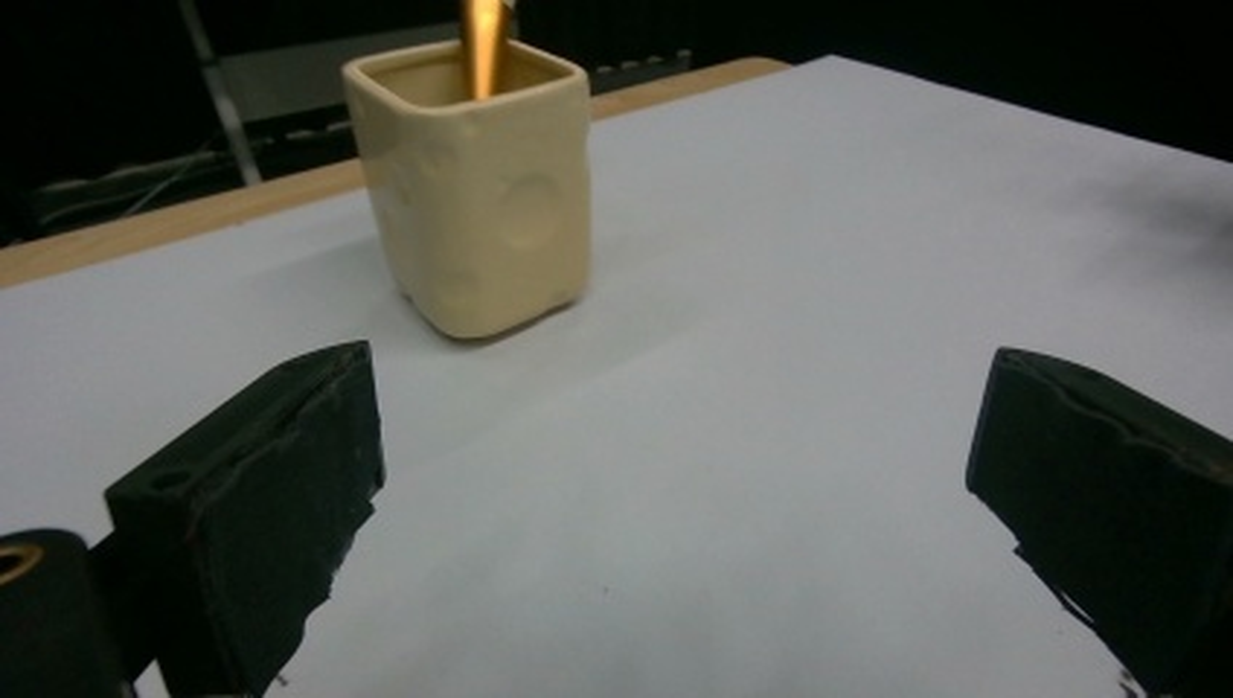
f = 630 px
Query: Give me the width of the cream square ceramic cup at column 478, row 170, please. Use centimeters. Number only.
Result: 9.7
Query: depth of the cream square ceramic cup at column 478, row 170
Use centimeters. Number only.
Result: 23.9
